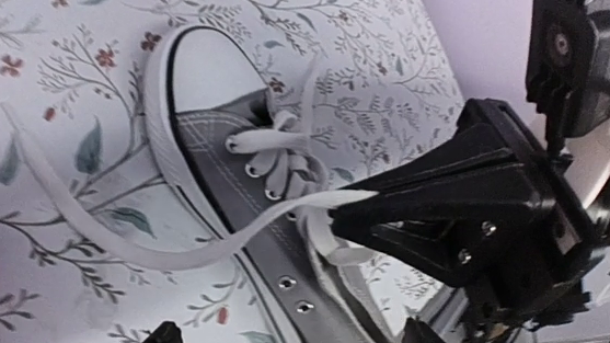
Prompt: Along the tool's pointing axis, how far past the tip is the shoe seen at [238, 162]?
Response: Approximately 0.105 metres.

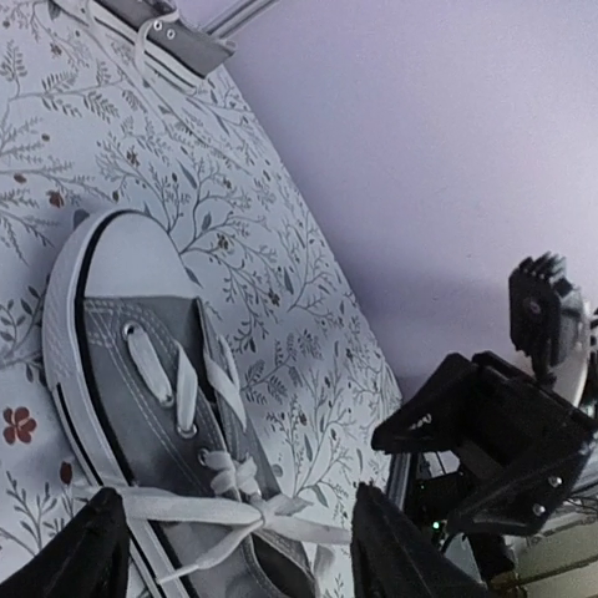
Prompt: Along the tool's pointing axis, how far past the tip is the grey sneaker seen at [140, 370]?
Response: Approximately 0.082 metres.

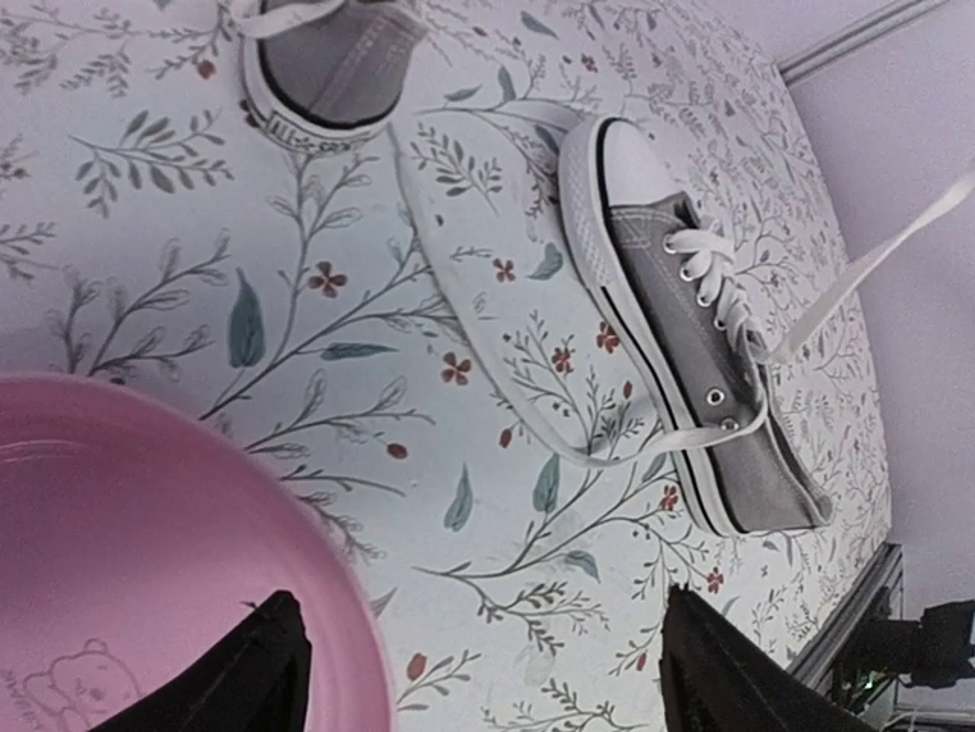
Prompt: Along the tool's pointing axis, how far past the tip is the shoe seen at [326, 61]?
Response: Approximately 0.117 metres.

